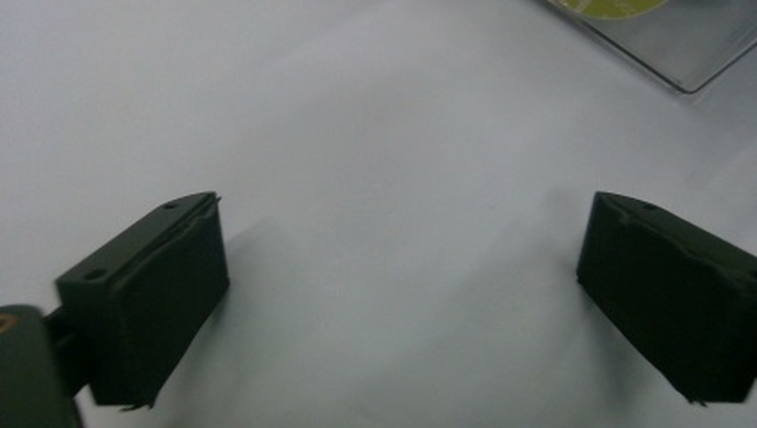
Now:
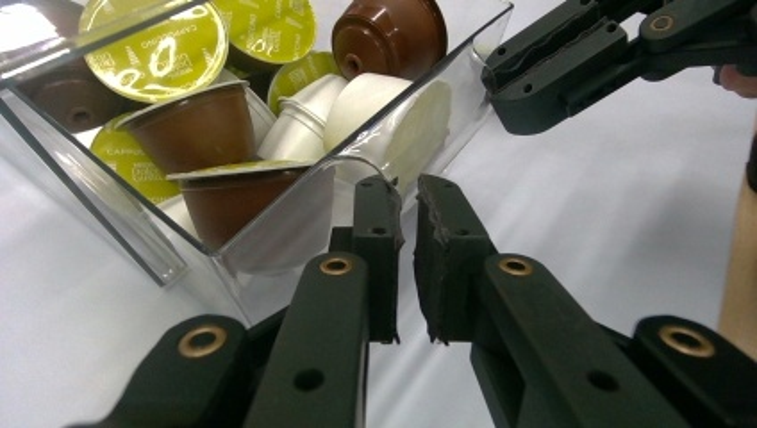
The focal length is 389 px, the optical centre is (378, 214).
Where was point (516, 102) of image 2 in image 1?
moved
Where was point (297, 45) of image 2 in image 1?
out of view
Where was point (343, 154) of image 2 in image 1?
out of view
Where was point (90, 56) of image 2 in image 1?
out of view
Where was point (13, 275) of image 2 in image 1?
out of view
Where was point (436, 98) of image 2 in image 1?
out of view
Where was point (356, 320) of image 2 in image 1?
on the gripper
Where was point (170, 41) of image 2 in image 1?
out of view
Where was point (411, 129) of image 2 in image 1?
out of view
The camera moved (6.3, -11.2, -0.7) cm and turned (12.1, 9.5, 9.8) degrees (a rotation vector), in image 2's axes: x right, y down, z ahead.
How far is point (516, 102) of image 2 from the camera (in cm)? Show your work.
Same point in image 1: it moved, so can't triangulate
Depth by eye ≈ 11.7 cm
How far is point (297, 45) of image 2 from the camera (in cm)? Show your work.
Same point in image 1: out of view, so can't triangulate
Depth by eye ≈ 17.9 cm
